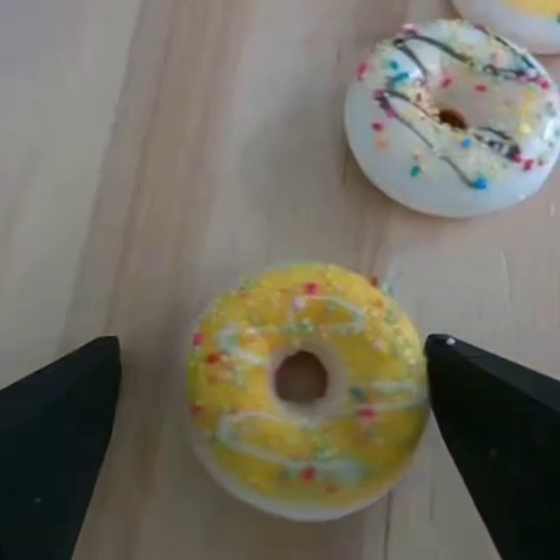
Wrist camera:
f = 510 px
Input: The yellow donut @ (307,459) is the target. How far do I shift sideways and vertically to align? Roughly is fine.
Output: 2 millimeters right; 6 millimeters down
